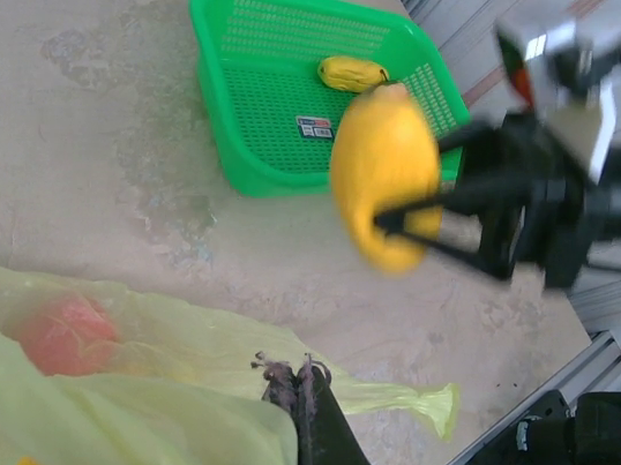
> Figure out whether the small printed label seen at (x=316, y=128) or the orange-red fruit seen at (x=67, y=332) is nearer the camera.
orange-red fruit
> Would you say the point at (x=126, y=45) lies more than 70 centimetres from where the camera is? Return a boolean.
False
